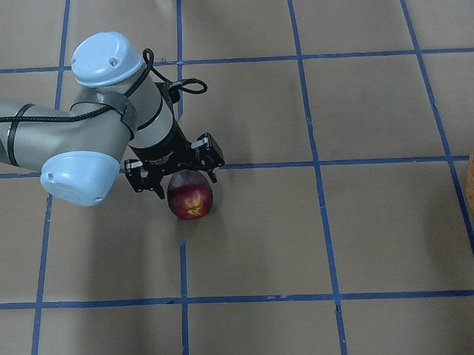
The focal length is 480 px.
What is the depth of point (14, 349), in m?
0.768
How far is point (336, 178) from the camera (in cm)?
86.1
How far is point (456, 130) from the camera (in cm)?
88.4
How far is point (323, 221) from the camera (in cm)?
83.0
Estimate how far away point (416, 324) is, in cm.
75.1
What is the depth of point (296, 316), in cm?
76.8
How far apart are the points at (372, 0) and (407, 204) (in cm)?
46.7
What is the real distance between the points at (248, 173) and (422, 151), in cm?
31.8
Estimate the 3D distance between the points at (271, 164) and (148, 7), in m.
0.449
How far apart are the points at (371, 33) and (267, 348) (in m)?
0.663
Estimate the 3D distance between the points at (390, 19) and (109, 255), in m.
0.745
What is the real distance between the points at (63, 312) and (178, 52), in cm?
55.7
